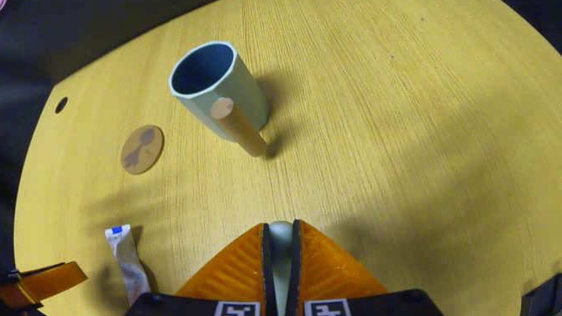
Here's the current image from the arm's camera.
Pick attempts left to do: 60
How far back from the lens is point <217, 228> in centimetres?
27.5 centimeters
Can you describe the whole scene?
A light wooden table with a rounded edge fills most of the view, with dark surroundings beyond it. On it are a pale cup with a brown wooden-looking piece at its side, a flat round brown disc with a darker design, and a slim whitish packet with a blue mark at one end. Orange and black gripper fingers reach in from the bottom, holding something pale between them.
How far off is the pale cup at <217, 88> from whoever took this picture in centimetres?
22.5 centimeters
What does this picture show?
An orange and black gripper holds a pale object over a wooden tabletop with a pale cup, a round brown disc and a slim whitish packet on it.
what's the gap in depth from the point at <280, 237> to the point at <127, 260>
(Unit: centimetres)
12.4 centimeters
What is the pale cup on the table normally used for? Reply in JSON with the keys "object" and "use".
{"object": "cup", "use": "holding drinks"}
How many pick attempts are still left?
There are 60 pick attempts left.
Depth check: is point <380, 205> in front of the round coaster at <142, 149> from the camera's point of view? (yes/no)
yes
